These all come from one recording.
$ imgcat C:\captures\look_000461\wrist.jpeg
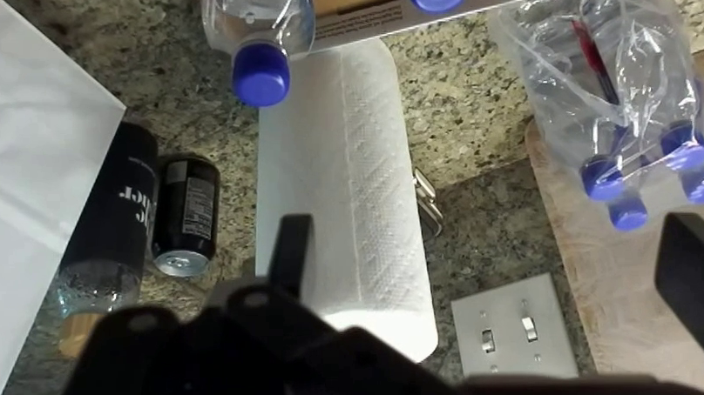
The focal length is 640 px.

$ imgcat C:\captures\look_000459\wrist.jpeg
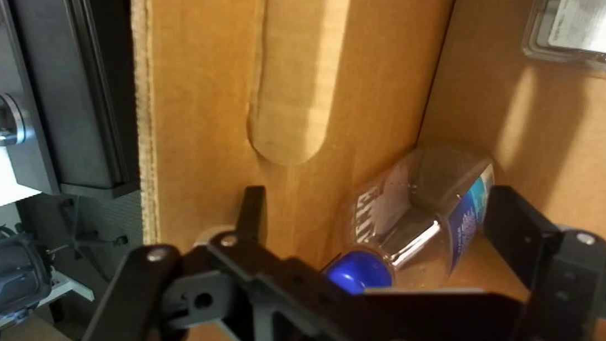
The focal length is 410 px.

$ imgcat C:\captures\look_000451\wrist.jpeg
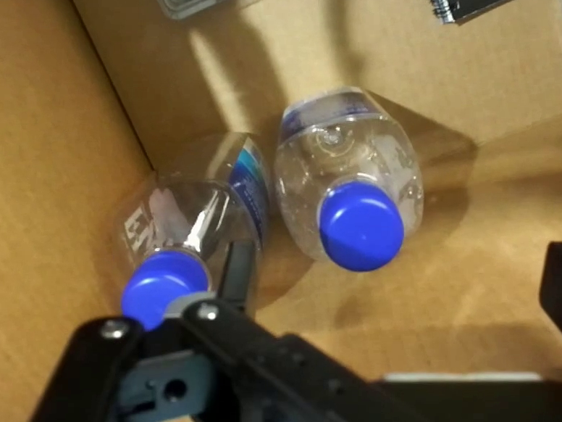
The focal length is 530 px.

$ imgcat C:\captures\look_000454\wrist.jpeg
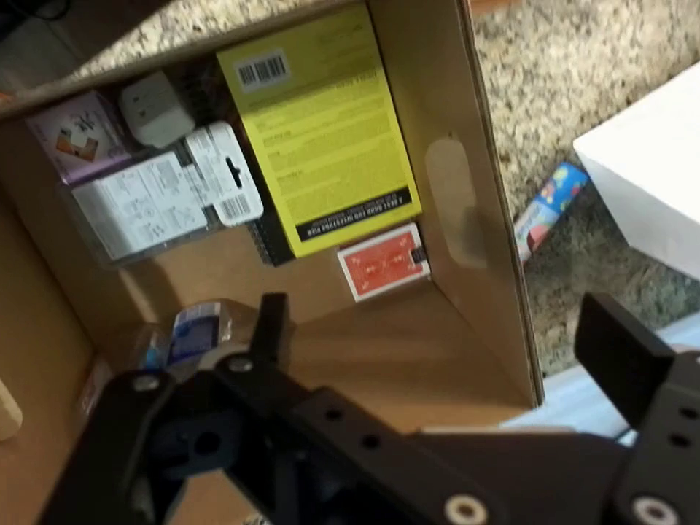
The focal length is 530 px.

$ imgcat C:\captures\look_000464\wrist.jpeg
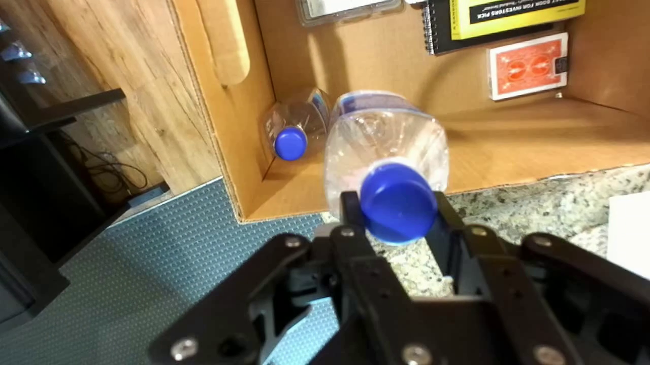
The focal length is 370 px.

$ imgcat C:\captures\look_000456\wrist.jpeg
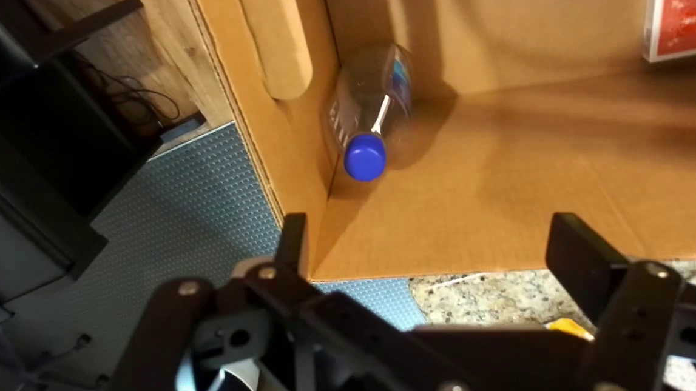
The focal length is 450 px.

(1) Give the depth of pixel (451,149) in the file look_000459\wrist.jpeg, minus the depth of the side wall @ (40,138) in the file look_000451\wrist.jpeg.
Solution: 6.6 cm
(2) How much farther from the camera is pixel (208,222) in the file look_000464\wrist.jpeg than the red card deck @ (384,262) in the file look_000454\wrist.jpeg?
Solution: 99.7 cm
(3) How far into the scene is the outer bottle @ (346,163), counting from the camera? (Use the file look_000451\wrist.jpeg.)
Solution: 22.0 cm
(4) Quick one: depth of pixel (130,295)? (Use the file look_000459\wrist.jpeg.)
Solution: 9.4 cm
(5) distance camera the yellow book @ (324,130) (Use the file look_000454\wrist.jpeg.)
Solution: 50.4 cm
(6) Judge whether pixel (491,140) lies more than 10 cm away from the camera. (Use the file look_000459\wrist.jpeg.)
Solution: Yes
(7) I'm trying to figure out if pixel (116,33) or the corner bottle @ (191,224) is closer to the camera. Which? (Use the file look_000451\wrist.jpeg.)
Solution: The corner bottle @ (191,224)
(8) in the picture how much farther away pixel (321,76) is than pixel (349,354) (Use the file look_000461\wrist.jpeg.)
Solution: 44.0 cm
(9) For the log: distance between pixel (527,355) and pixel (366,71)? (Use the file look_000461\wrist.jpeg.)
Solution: 32.9 cm
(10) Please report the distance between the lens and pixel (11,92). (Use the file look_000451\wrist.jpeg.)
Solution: 23.9 cm
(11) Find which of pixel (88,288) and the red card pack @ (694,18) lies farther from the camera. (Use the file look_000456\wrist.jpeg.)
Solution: Pixel (88,288)
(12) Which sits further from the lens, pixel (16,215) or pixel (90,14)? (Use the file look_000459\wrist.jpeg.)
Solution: Pixel (16,215)
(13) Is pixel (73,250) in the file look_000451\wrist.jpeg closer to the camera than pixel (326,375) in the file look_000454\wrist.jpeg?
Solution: Yes
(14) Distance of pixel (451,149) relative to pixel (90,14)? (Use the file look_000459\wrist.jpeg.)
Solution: 82.9 cm
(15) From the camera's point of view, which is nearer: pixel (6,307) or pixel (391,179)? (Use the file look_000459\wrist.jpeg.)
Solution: Pixel (391,179)
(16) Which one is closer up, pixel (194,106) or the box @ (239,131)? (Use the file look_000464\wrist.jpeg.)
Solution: The box @ (239,131)
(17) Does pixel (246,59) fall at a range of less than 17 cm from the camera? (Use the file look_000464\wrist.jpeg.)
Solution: No
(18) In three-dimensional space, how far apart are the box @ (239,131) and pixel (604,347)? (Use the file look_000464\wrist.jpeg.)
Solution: 29.4 cm
